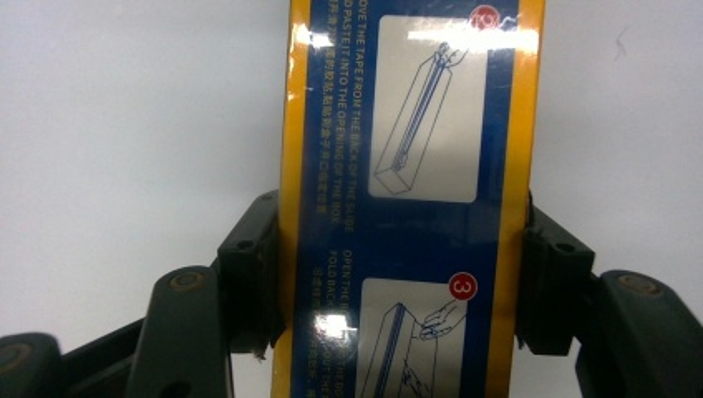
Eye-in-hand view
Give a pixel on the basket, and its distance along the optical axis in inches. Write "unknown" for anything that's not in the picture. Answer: unknown
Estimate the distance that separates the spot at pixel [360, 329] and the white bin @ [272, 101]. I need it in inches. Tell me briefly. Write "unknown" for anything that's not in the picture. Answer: unknown
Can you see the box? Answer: yes
